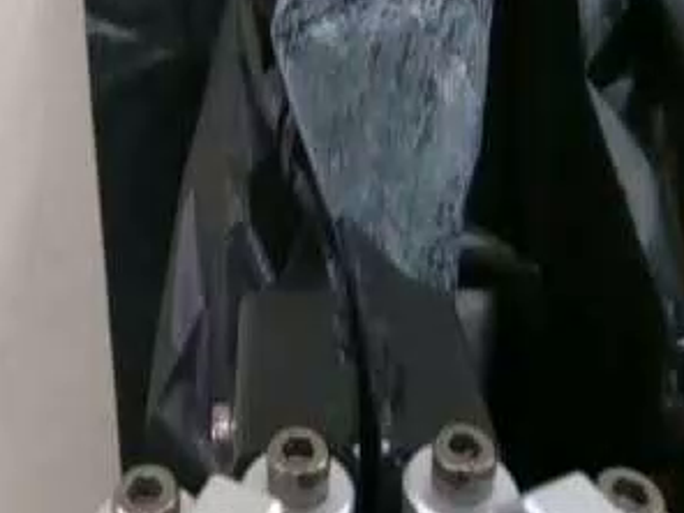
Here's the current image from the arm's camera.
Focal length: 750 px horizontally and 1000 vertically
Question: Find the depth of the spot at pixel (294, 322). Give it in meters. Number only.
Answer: 0.114

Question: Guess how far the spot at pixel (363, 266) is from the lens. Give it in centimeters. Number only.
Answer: 12.6

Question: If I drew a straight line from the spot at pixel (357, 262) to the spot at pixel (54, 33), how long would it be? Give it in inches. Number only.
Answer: 7.4

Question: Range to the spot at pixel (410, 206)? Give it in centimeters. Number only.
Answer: 14.2

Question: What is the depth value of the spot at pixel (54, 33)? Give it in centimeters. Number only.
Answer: 26.6

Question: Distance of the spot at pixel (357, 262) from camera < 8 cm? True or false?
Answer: false

